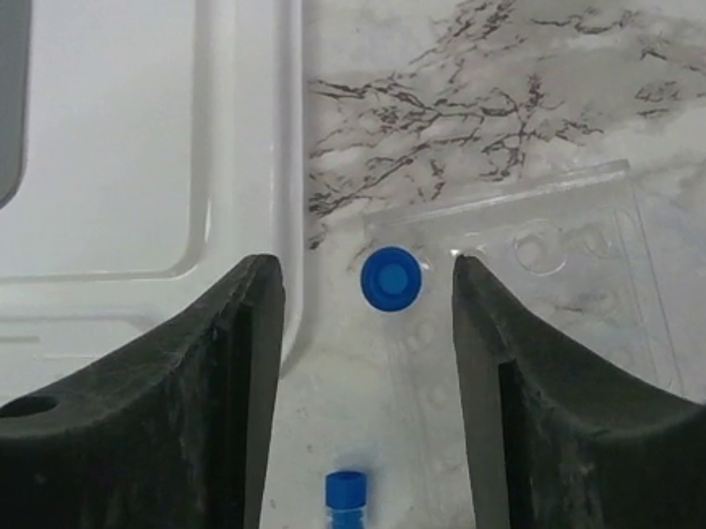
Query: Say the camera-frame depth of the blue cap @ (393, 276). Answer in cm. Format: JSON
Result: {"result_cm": 14.2}
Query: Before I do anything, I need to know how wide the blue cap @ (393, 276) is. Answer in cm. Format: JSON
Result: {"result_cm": 1.2}
